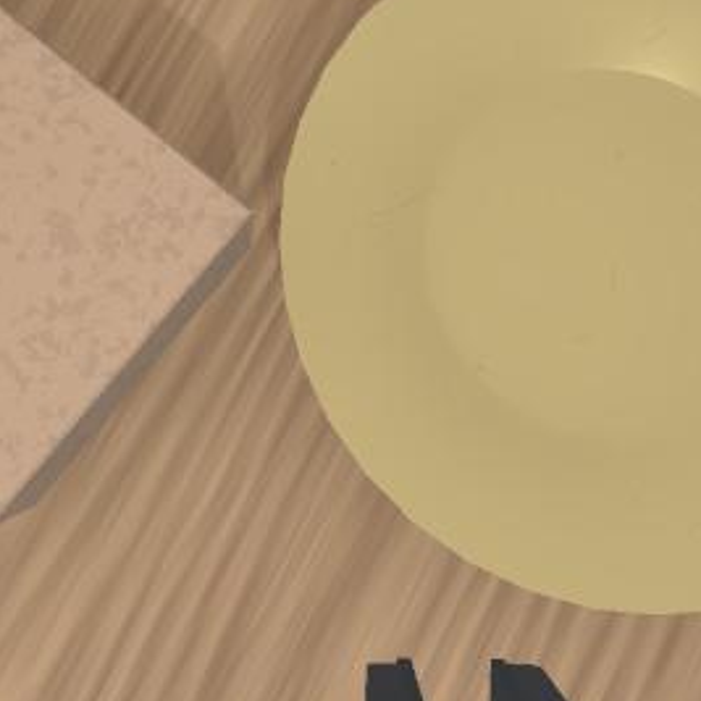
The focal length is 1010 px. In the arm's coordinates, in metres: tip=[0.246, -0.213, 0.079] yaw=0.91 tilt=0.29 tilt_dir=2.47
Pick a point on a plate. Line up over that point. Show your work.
Plate: at (618, 261)
Going straight down, the gripper lands at: (327, 520)
Error right in the picture ≈ 0.067 m
Error up in the picture ≈ 0.059 m
Picture right, in the arm's axes = (cos(yaw), sin(yaw)) = (cos(0.91), sin(0.91)) = (0.614, 0.790)
Picture up, in the arm's axes = (-sin(yaw), cos(yaw)) = (-0.790, 0.614)
Move = error right × picture right + error up × picture up = 0.067 × (0.614, 0.790) + 0.059 × (-0.790, 0.614) = (-0.005, 0.089) m
Goal = tip + move = (0.246, -0.213) + (-0.005, 0.089) = (0.241, -0.124) m
Length of the move = √((-0.005)² + 0.089²) = 0.089 m
Already lined up (within 0.02 m)? 0.089 ≥ 0.02, so no
